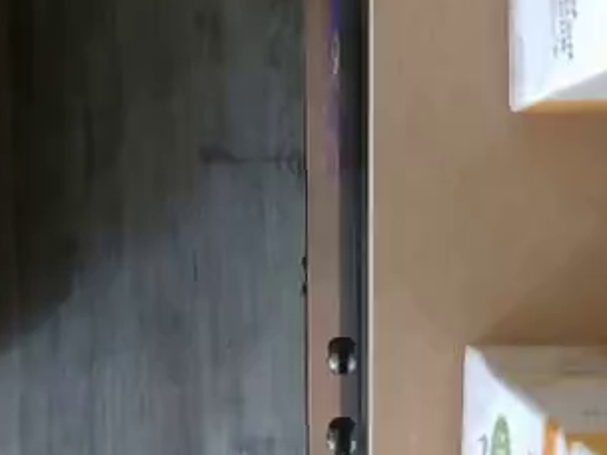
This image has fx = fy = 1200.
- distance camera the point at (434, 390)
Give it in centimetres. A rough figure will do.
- The point at (434, 390) sits about 25 cm away.
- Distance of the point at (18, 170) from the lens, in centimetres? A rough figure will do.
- The camera is 97 cm from the point at (18, 170).
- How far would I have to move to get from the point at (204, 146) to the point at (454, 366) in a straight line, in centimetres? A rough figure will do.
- 74 cm
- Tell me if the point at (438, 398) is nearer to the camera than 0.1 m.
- No
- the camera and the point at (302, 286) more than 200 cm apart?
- No
